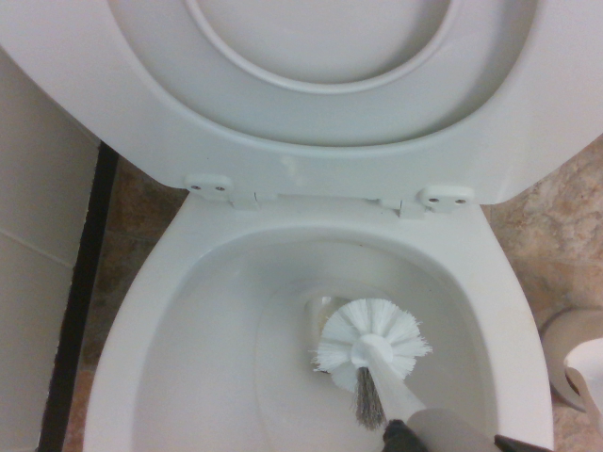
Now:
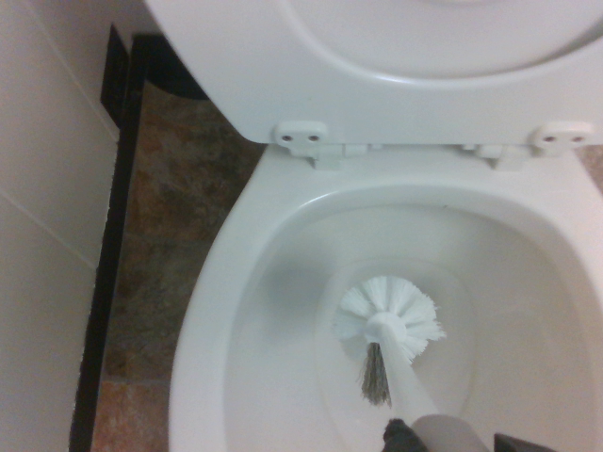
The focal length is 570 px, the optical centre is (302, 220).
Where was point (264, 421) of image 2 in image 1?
[187, 431]
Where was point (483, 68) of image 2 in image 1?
[359, 142]
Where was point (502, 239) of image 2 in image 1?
[419, 274]
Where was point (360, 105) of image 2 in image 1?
[256, 165]
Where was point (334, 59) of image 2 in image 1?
[219, 132]
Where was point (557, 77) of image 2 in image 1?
[425, 153]
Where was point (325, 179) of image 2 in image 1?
[242, 219]
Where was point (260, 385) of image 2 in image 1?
[185, 399]
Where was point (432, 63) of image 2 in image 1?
[312, 136]
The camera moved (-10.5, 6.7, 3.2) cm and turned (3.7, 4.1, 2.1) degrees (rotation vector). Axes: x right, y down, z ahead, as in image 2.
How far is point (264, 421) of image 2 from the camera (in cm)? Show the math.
Same point in image 1: (187, 431)
Lens distortion: small
With the camera's turn undone = (187, 431) rotated by (-3.7, -4.1, -2.1) degrees = (149, 483)
Parallax in x = 149 - 264 = -115 px
Pixels from centre = 149 - 302 = -153 px
Depth = (focal length * move right - pixels from centre * move ahead) / parallax = (570 * (-10.5) - (-153) * 3.2) / (-115) = (-5985 - (-489.6)) / (-115) = -5495.4 / (-115) = 47.8 cm
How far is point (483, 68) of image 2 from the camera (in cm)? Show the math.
Same point in image 1: (359, 142)
Lens distortion: small
With the camera's turn undone = (359, 142) rotated by (-3.7, -4.1, -2.1) degrees = (316, 178)
Parallax in x = 316 - 483 = -167 px
Pixels from centre = 316 - 302 = 14 px
Depth = (focal length * move right - pixels from centre * move ahead) / parallax = (570 * (-10.5) - 14 * 3.2) / (-167) = (-5985 - 44.8) / (-167) = -6029.8 / (-167) = 36.1 cm
